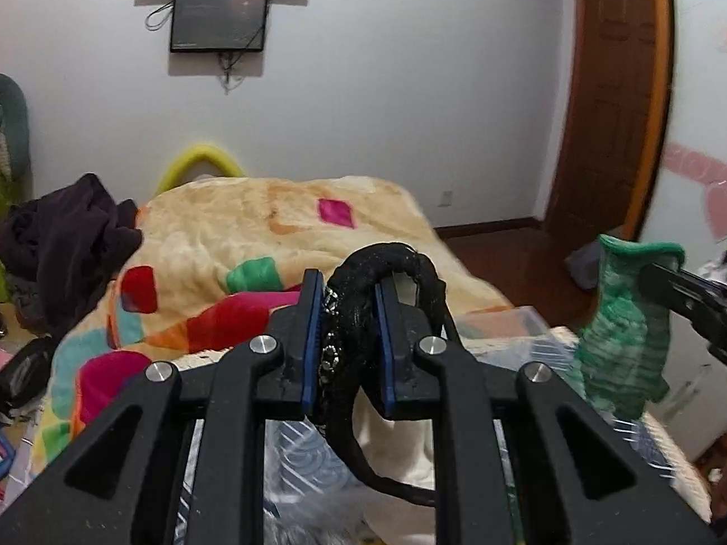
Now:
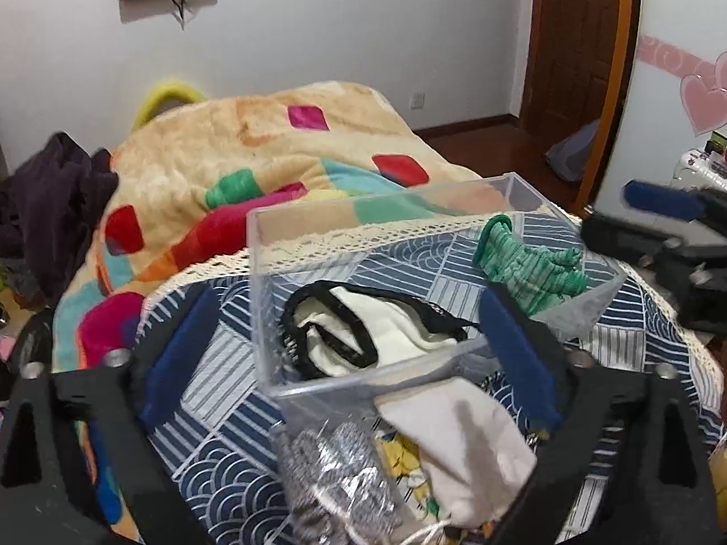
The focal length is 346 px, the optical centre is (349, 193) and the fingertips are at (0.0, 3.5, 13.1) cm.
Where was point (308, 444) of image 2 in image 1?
[296, 539]
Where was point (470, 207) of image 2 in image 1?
[483, 329]
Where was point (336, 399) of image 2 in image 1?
[328, 503]
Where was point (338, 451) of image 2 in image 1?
out of view
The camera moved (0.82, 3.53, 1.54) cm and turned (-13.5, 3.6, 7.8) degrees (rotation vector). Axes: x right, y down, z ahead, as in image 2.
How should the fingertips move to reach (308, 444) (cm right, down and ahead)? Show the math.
Match in image 1: (296, 539)
Lens distortion: too large to triangulate
Depth: about 14.8 cm
Right of the camera: about -2.2 cm
Down from the camera: about 13.5 cm
From the fingertips = (right, down, depth) - fingertips = (-2.2, 13.5, 14.8) - (0.0, 3.5, 13.1) = (-2.2, 10.0, 1.7) cm
If I closed now, would that point be between the fingertips? no
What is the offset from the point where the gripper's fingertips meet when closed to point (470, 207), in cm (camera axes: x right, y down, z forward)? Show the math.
Match in image 1: (483, 329)
Lens distortion: too large to triangulate
Depth: about 33.8 cm
Right of the camera: about 12.3 cm
Down from the camera: about 1.5 cm
From the fingertips = (right, down, depth) - fingertips = (12.3, 1.5, 33.8) - (0.0, 3.5, 13.1) = (12.3, -2.0, 20.7) cm
If I closed now, would that point be between the fingertips? no
